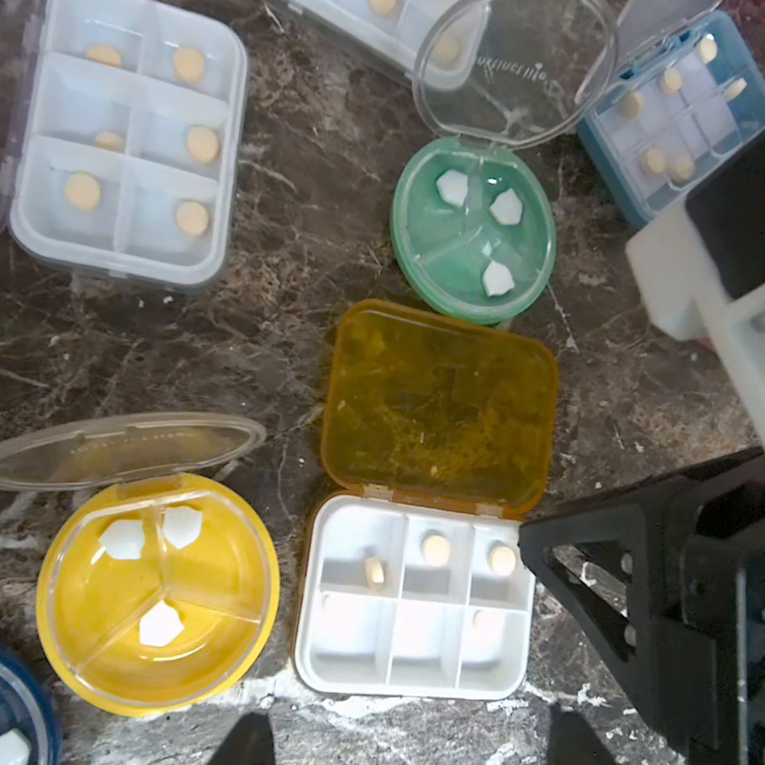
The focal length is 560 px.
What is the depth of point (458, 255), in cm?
24.3
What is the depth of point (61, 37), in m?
0.191
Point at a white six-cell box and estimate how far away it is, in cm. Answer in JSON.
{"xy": [130, 130], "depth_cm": 20.1}
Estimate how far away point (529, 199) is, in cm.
24.7
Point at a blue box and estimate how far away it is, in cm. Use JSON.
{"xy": [678, 115], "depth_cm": 28.5}
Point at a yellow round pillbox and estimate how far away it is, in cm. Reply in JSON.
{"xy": [159, 590], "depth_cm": 19.6}
